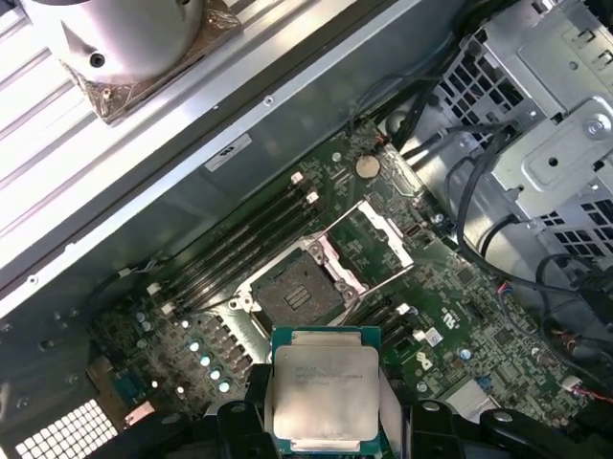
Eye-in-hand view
[request] Kindly provide the distance between the cover at pixel 388,229 and the surface at 27,164.
a. 33.7 centimetres
b. 5.6 centimetres
c. 18.5 centimetres
d. 10.2 centimetres
[reply] a
[request] Of the cpu at pixel 325,392 and the cover at pixel 388,229, which lies nearer to the camera?
a. the cover
b. the cpu
[reply] b
[request] What distance separates the surface at 27,164 from the camera?
a. 35.2 centimetres
b. 67.5 centimetres
c. 18.4 centimetres
[reply] a
